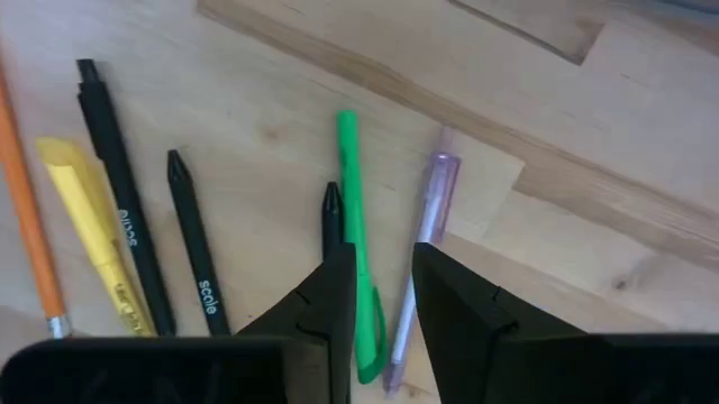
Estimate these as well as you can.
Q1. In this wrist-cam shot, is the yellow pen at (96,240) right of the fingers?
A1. No.

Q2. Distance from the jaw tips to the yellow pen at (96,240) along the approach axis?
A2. 5.9 centimeters.

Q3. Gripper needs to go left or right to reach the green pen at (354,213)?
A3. Left.

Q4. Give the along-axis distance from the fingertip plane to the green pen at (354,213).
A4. 5.7 centimeters.

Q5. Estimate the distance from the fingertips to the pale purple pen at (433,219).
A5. 6.7 centimeters.

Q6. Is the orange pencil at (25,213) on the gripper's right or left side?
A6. Left.

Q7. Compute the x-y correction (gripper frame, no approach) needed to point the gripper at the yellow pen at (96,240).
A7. 13.4 centimeters to the left, 2.2 centimeters down.

